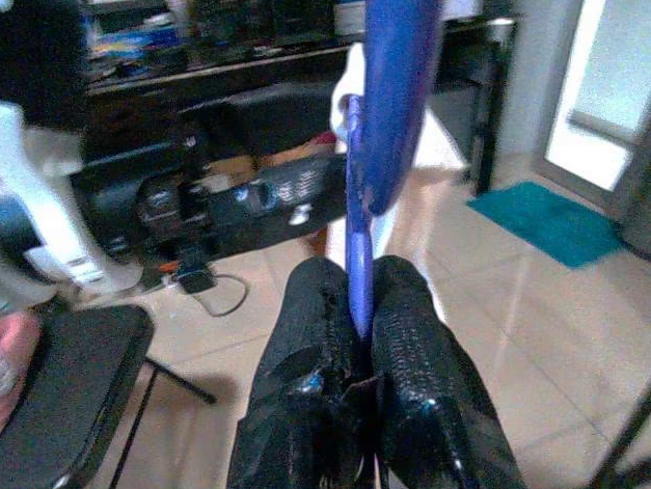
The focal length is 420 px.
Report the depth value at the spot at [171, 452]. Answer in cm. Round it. Looks like 94cm.
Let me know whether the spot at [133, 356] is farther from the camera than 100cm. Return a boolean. False
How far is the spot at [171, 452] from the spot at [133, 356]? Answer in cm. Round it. My estimate is 27cm.
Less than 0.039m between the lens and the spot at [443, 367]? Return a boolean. False
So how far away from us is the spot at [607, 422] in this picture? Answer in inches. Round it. Somewhere near 35in.
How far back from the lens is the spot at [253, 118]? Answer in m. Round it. Estimated at 0.18m.
